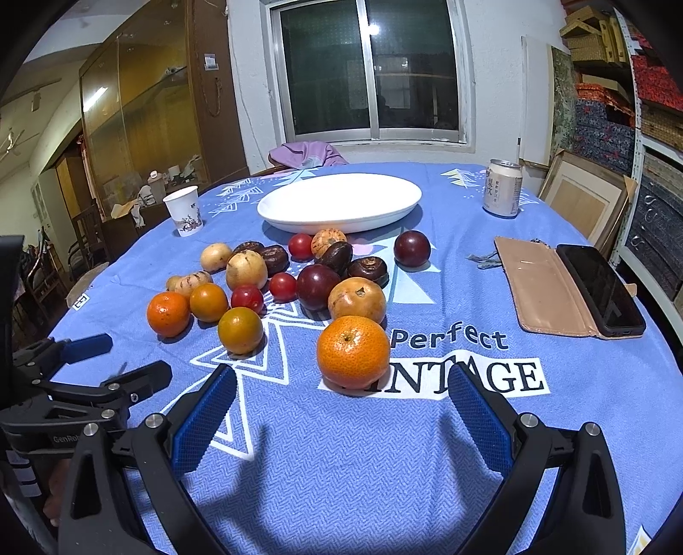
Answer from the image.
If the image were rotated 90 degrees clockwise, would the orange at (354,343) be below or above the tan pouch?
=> above
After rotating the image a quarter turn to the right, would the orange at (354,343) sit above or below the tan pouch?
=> above
